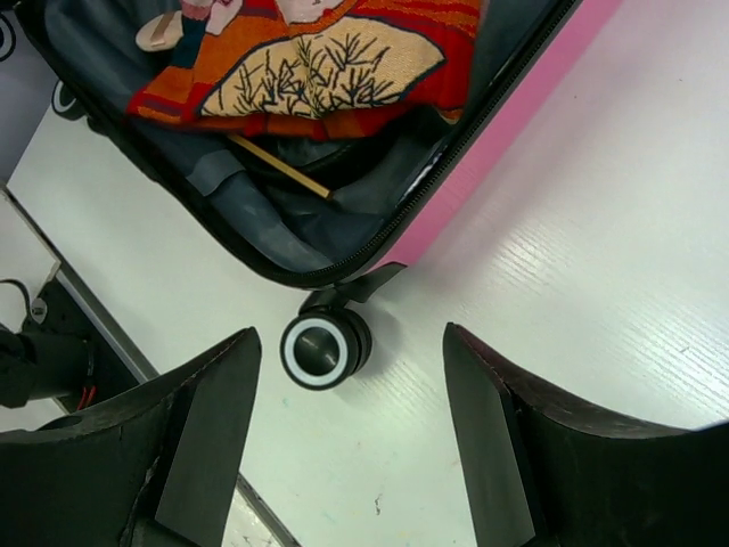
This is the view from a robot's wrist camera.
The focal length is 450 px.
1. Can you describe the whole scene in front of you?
An open suitcase with a pink side and a dark lining lies on a pale surface, with a patterned orange, red and cream cloth inside and a thin wooden stick near its corner. A black wheel with a light ring sticks out from the suitcase's corner, between the two dark gripper fingers. At the left, past a metal edge strip, there is some dark equipment and a cable.
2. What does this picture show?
It shows a robot gripper's view of an open, pink-sided suitcase with a colourful cloth inside, resting on a pale surface.
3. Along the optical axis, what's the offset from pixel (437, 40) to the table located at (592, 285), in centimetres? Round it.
6 cm
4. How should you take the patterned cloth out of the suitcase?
Pinch a loose fold of the cloth and lift it straight up slowly, keeping it clear of the zipper.
